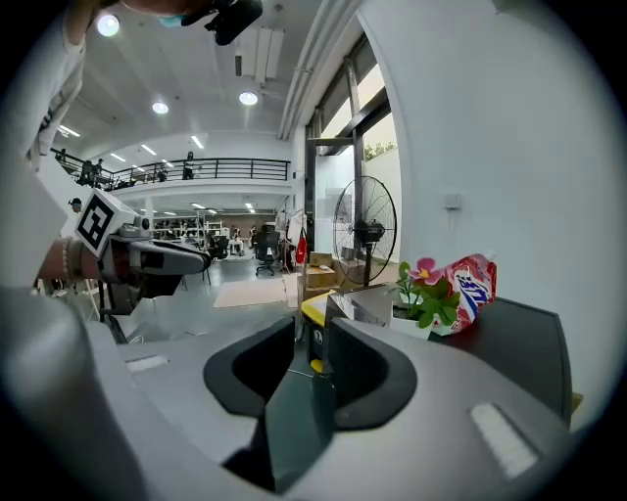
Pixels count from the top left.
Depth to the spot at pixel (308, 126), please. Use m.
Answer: Looks like 3.929 metres.
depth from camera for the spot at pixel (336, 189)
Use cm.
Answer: Estimated at 202.2 centimetres.
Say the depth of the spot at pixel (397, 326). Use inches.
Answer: Depth: 7.7 inches.
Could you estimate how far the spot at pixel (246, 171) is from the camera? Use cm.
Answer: That's 446.7 centimetres.
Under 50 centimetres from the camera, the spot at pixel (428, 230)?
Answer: no
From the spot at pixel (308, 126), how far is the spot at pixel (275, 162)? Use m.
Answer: About 1.635 metres.
